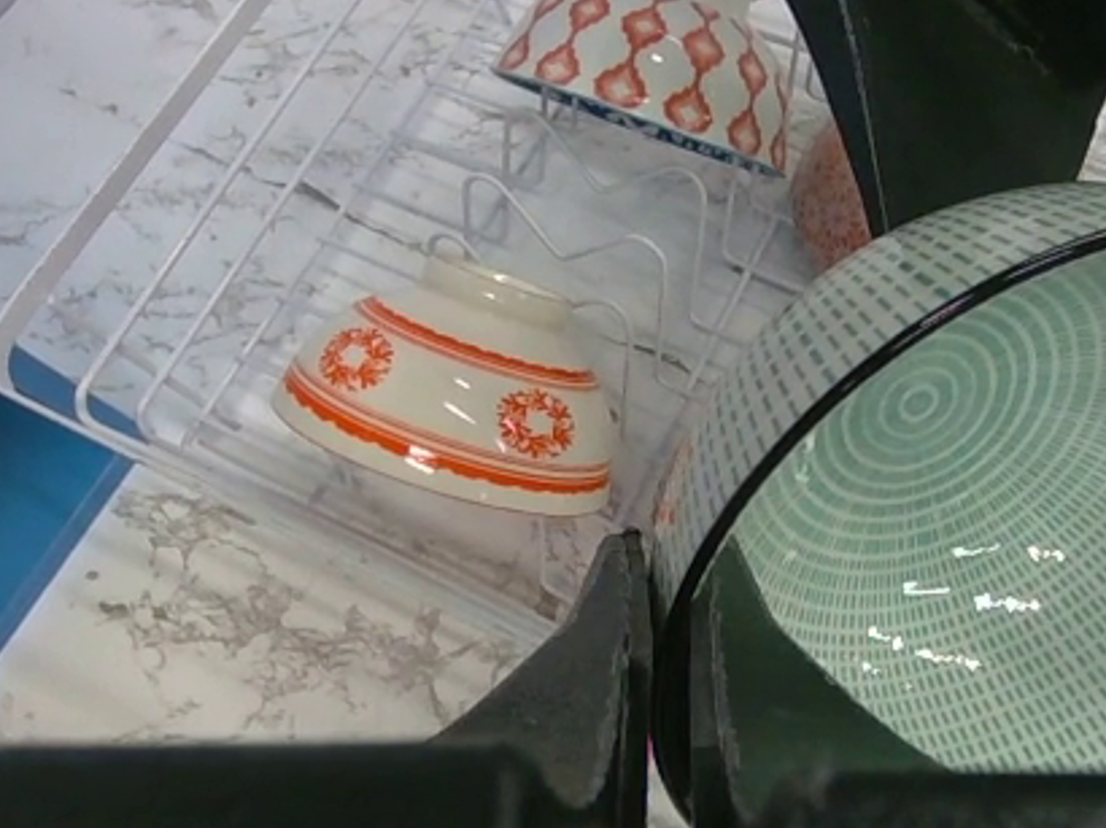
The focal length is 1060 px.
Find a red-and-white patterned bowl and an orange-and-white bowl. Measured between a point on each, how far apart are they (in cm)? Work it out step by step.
Red-and-white patterned bowl: at (648, 44), depth ≈ 34.4 cm
Orange-and-white bowl: at (454, 387), depth ≈ 30.4 cm
Offset across the image ≈ 12.5 cm
Depth offset = 34.4 - 30.4 = 4.0 cm
Total distance = √(offset across the image² + depth offset²) = √(12.5² + 4.0²) = 13.1 cm
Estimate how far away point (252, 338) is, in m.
0.454
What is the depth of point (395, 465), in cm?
29.8
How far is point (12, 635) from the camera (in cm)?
41.5
